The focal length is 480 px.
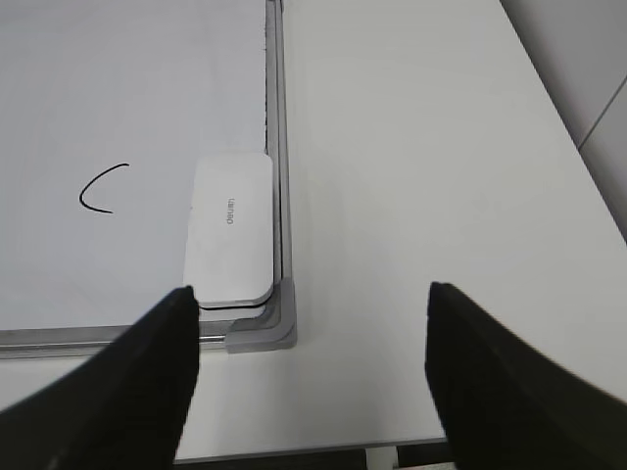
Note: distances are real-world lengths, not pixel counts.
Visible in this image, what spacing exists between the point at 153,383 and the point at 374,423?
249 mm

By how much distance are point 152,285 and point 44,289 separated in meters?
0.076

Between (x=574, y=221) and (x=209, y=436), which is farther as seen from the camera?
(x=574, y=221)

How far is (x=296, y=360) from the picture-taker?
0.330 metres

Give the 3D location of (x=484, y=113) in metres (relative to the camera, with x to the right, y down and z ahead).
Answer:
(0.164, -0.101, 0.470)

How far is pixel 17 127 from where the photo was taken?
44.0cm

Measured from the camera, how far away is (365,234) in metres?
0.389

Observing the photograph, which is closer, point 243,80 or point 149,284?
point 149,284

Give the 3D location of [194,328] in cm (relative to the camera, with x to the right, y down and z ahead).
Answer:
(-2.9, 2.7, 11.5)

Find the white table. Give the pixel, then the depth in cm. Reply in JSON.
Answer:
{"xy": [411, 176], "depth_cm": 42.4}

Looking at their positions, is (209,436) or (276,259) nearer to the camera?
(209,436)

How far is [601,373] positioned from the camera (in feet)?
1.073

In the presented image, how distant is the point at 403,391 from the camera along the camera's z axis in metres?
0.319

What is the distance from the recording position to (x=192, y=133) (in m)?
0.439

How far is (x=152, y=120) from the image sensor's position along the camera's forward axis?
448mm

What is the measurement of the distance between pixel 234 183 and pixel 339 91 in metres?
0.178

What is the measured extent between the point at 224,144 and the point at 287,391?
22.2cm

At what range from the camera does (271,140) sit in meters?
0.432
